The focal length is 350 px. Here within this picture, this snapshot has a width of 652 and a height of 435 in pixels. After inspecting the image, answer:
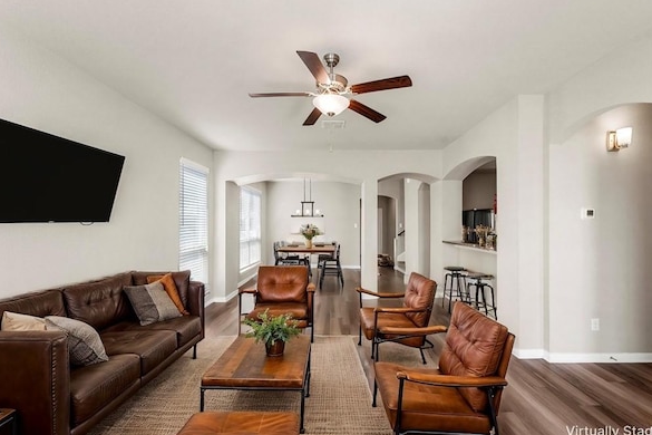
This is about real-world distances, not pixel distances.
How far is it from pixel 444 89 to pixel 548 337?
2.73m

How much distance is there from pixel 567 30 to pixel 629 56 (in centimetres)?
66

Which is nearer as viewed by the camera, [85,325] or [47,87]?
[85,325]

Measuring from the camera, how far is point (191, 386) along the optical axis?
3.04 m

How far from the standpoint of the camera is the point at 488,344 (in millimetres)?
1953

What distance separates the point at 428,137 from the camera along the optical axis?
17.9 ft

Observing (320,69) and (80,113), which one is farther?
(80,113)

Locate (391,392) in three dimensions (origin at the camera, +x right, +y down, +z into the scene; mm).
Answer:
(389, 1030, 2046)

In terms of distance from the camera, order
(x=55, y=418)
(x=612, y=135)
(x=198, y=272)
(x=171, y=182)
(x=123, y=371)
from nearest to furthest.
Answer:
(x=55, y=418)
(x=123, y=371)
(x=612, y=135)
(x=171, y=182)
(x=198, y=272)

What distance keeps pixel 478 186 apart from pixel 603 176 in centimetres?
437

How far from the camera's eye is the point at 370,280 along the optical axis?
6301 mm

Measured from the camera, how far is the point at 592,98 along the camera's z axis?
304cm

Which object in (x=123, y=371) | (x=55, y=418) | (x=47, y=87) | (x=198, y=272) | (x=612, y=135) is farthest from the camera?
(x=198, y=272)

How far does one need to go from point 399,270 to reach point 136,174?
7.64m

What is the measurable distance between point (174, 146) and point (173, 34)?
2.61m

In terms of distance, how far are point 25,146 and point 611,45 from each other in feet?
14.2

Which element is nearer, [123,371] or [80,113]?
[123,371]

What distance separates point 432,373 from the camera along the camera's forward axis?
2.33 meters

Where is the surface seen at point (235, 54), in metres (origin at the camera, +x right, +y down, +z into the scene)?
(-0.71, -1.29, 2.84)

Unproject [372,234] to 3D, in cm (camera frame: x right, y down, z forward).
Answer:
(85, 32, 634)

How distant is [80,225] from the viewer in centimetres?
323

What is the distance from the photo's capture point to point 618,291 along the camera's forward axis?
346cm

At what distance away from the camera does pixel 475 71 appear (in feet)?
10.2
